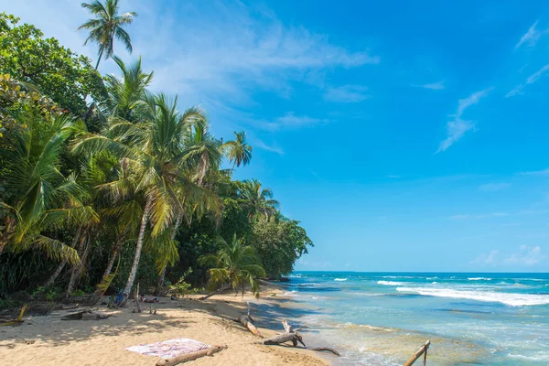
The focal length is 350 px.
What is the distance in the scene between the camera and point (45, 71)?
14609mm

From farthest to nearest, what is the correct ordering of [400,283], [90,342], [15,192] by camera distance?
[400,283] → [15,192] → [90,342]

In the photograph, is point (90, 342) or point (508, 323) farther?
point (508, 323)

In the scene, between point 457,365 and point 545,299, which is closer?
point 457,365

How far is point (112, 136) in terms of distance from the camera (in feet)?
39.6

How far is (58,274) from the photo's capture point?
458 inches

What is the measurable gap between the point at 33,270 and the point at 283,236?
24310 millimetres

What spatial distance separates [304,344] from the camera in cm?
1012

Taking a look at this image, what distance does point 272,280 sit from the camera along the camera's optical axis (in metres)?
48.4

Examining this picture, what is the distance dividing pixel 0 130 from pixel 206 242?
13.9m

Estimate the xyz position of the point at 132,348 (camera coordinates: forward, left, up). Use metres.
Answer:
(7.15, 2.91, -3.38)

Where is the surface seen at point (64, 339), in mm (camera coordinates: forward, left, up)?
(7379, 4435, -3295)

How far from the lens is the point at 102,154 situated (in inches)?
481

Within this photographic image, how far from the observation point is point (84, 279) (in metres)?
14.1

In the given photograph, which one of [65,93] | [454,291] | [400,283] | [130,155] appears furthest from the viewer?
[400,283]

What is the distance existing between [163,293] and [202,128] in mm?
7945

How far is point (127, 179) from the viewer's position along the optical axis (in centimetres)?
1123

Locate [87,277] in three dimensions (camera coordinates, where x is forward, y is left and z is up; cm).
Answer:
(1394, 746, -378)

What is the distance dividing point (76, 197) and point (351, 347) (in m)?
9.32

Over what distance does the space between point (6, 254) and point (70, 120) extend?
4885 millimetres

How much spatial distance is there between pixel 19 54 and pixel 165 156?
24.5ft

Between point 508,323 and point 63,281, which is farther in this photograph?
point 508,323

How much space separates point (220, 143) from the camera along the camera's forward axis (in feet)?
46.4
